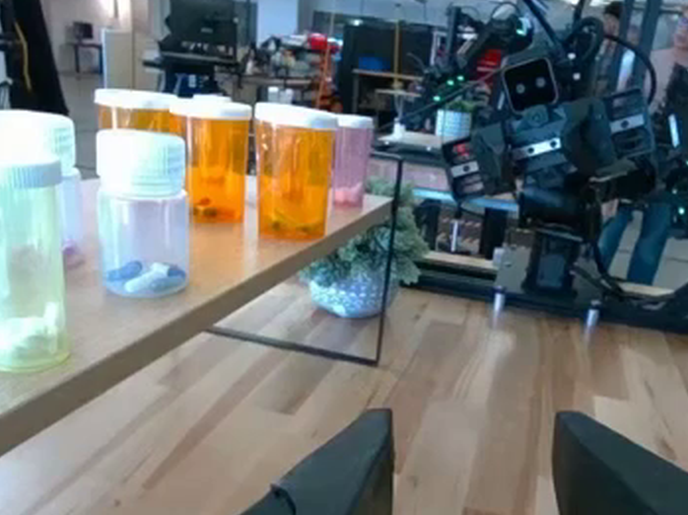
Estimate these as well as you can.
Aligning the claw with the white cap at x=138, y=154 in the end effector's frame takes 11.6 cm to the left and 3.6 cm up.
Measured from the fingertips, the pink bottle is 39.5 cm away.
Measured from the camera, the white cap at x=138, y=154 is 23.4 cm away.
